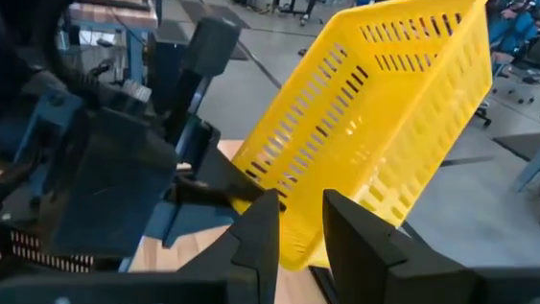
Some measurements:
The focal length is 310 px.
Question: Find the depth of point column 103, row 21. Use metres. A rough figure will do. Digits only.
Answer: 1.4

Question: I'd like the distance from the camera to point column 531, row 141. Use metres. A rough figure will do. Digits only.
Answer: 3.5

Question: Compare the depth of point column 228, row 84 and point column 538, row 62; which is closer to the camera?
Answer: point column 228, row 84

Question: Work out which of point column 504, row 87 and point column 129, row 160 is closer to the camera.
Answer: point column 129, row 160

